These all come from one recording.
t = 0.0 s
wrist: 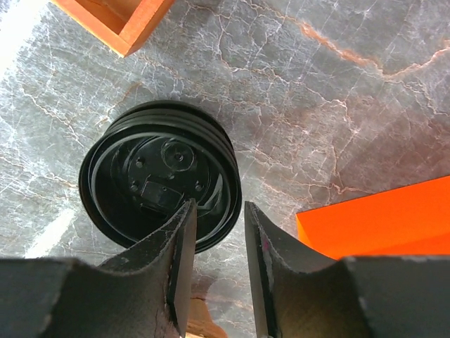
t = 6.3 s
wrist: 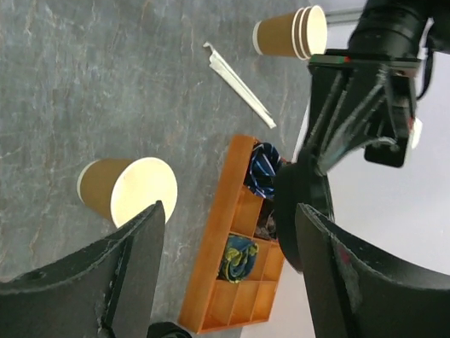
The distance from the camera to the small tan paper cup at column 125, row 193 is 14 in.
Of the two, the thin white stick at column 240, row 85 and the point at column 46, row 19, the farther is the thin white stick at column 240, row 85.
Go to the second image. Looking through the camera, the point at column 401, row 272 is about 3 in away.
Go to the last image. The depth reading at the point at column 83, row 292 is 3 in.
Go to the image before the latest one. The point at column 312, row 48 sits 7 in from the camera.
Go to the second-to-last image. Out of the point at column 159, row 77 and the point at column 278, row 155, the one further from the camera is the point at column 278, row 155.
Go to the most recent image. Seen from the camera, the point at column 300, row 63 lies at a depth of 31 in.
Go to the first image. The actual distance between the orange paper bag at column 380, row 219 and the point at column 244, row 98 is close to 6 in.
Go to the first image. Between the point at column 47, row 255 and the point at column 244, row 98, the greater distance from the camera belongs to the point at column 47, row 255.
